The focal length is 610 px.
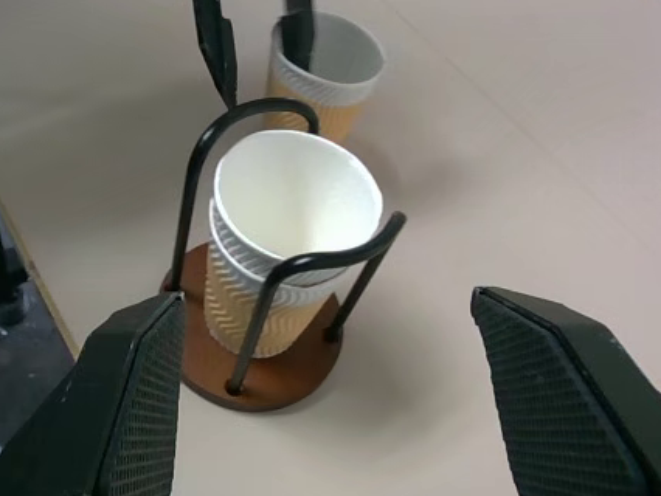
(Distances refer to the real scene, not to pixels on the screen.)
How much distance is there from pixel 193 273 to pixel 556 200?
0.934 ft

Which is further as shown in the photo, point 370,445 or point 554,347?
point 370,445

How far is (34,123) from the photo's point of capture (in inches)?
14.40

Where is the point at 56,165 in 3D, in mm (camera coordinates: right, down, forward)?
(-166, -50, 353)

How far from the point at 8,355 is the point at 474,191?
2.924ft

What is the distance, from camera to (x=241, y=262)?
244mm

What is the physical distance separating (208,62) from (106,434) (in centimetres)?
31.2

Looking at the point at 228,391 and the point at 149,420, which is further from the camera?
the point at 228,391

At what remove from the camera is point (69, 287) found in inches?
12.23

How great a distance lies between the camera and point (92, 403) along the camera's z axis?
68mm

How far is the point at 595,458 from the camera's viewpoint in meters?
0.072

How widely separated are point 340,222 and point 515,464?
189 millimetres

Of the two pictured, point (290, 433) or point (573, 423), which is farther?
point (290, 433)

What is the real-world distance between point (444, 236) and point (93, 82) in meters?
0.259

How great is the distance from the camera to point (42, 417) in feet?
0.217

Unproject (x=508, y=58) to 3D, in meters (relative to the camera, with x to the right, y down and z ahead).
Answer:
(0.160, -0.173, 0.567)

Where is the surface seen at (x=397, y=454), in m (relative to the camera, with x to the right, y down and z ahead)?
(0.034, 0.105, 0.317)

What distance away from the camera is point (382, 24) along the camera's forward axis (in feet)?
1.774

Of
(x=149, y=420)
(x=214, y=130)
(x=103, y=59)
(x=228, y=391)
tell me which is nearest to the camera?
(x=149, y=420)

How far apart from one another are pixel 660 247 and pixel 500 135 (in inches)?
5.61

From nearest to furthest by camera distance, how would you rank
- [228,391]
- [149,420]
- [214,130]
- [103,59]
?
1. [149,420]
2. [214,130]
3. [228,391]
4. [103,59]

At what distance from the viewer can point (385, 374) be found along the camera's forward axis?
340 millimetres

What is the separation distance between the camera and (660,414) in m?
0.071
